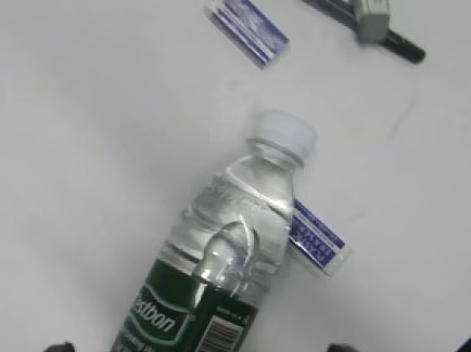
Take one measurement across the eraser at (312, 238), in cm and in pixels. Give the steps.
Actual span ≈ 2.0 cm
Endpoints: (300, 252), (325, 225)
Span in pixels = √((325 − 300)² + (252 − 225)²) = 37 px
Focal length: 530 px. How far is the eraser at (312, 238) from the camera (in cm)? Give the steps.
Distance = focal length × actual span / span in pixels = 530 × 2.0 / 37 = 28.6 cm
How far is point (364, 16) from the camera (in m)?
0.29
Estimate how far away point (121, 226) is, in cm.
29.9
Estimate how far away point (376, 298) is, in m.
0.31
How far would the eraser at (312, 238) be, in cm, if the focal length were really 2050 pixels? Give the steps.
Distance = focal length × actual span / span in pixels = 2050 × 2.0 / 37 = 110.8 cm
